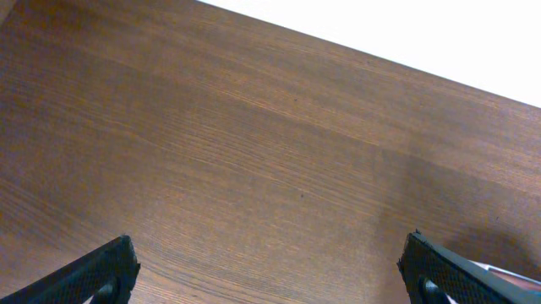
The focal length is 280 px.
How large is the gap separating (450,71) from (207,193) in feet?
1.406

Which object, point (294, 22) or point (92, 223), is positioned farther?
point (294, 22)

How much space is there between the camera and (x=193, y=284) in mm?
359

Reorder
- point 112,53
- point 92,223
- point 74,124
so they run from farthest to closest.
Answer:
1. point 112,53
2. point 74,124
3. point 92,223

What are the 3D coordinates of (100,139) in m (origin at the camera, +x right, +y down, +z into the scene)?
(-0.249, -0.019, 0.396)

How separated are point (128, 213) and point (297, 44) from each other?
36.4 centimetres

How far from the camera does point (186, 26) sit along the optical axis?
0.447 m

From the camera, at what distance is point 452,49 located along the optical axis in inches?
15.64

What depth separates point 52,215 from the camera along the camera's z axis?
1.209ft

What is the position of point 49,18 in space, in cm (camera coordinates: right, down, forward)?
(-35.6, -21.6, 43.6)

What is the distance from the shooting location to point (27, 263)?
0.354 m

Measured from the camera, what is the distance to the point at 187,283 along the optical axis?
0.359m

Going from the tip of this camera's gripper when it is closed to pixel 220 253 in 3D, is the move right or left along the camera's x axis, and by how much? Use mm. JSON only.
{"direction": "left", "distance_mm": 68}

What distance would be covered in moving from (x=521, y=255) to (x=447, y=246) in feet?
0.362

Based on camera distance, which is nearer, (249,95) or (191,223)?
(191,223)

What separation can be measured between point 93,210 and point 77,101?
0.166 m

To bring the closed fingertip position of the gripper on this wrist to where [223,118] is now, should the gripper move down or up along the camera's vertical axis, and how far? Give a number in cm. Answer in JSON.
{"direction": "up", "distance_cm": 8.5}

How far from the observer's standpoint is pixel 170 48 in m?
0.436

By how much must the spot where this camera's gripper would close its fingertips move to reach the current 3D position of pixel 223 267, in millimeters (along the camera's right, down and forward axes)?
(-63, 120, 271)

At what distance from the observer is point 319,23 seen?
0.434m

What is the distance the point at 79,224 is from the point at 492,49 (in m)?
0.615

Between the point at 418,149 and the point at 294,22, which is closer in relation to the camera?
the point at 418,149

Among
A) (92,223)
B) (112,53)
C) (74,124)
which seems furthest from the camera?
(112,53)

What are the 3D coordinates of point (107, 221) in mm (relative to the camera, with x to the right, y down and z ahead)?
(-223, 94, 371)

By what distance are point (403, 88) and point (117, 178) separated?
0.459 meters

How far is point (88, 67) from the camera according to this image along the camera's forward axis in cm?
42.1

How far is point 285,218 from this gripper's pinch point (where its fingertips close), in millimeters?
297
